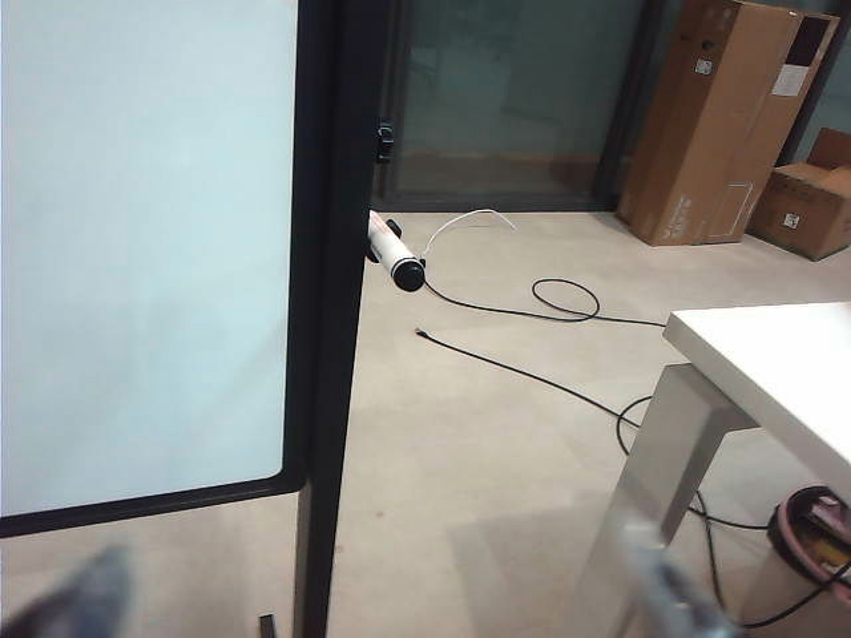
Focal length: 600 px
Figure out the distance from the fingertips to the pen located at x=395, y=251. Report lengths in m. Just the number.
0.207
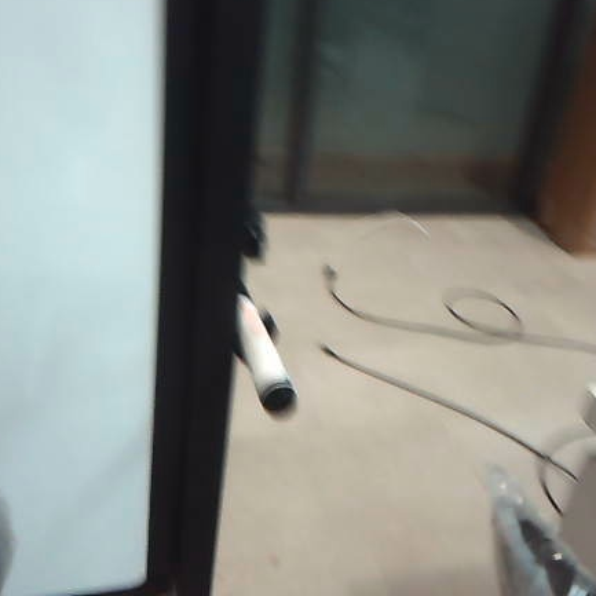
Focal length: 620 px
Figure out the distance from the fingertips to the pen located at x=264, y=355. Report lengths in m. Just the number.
0.184
